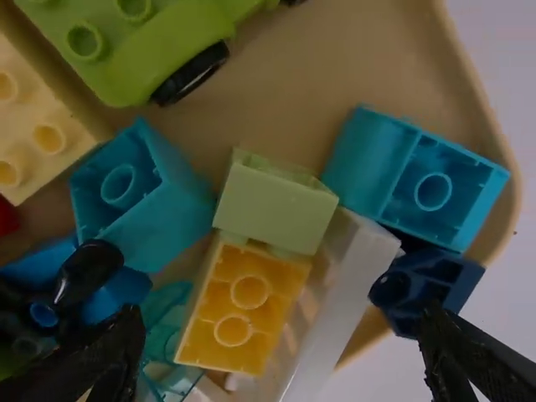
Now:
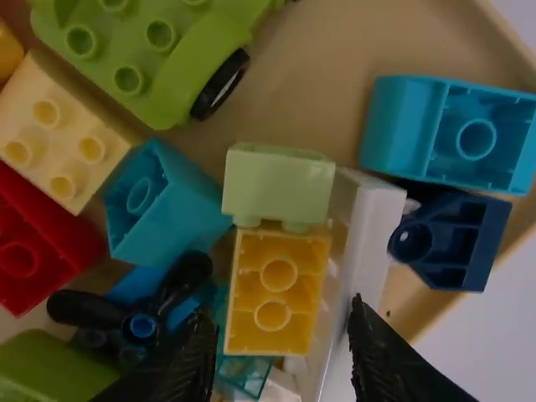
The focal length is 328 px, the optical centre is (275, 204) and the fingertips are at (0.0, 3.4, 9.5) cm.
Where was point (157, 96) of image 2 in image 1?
[117, 69]
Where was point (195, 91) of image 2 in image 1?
[162, 75]
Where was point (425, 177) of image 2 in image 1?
[380, 217]
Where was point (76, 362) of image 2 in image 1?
out of view
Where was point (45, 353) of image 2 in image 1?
out of view
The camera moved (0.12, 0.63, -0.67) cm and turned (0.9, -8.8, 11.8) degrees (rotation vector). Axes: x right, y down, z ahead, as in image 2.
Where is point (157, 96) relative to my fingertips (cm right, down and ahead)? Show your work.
Same point in image 1: (117, 69)
Lens distortion: small
With the camera's turn undone = (117, 69) rotated by (-0.9, 8.8, -11.8) degrees = (154, 111)
Parallax in y = 111 - 96 = 15 px
Pixels from centre = 111 - 204 = -93 px
Depth = (focal length · move down - pixels from centre · move ahead) / parallax = (328 · 0.63 - (-93) · (-0.67)) / 15 = (206.64 - 62.31) / 15 = 144.33 / 15 = 9.6 cm
Right of the camera = (x - centre x) · depth / focal length = (157 - 275) · 9.6 / 328 = -3.5 cm
Down from the camera = (y - centre y) · depth / focal length = (96 - 204) · 9.6 / 328 = -3.2 cm
From the fingertips = (right, down, depth) - fingertips = (-3.5, -3.2, 9.6) - (0.0, 3.4, 9.5) = (-3.5, -6.6, 0.1) cm
Is that point where the fingertips would close? no
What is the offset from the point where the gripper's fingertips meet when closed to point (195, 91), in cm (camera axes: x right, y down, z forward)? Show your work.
Same point in image 1: (162, 75)
Lens distortion: small
With the camera's turn undone = (162, 75) rotated by (-0.9, 8.8, -11.8) degrees = (194, 106)
Parallax in y = 106 - 91 = 15 px
Pixels from centre = 106 - 204 = -98 px
Depth = (focal length · move down - pixels from centre · move ahead) / parallax = (328 · 0.63 - (-98) · (-0.67)) / 15 = (206.64 - 65.66) / 15 = 140.98 / 15 = 9.4 cm
Right of the camera = (x - centre x) · depth / focal length = (195 - 275) · 9.4 / 328 = -2.3 cm
Down from the camera = (y - centre y) · depth / focal length = (91 - 204) · 9.4 / 328 = -3.2 cm
From the fingertips = (right, down, depth) - fingertips = (-2.3, -3.2, 9.4) - (0.0, 3.4, 9.5) = (-2.3, -6.6, -0.1) cm
Is that point where the fingertips would close? no
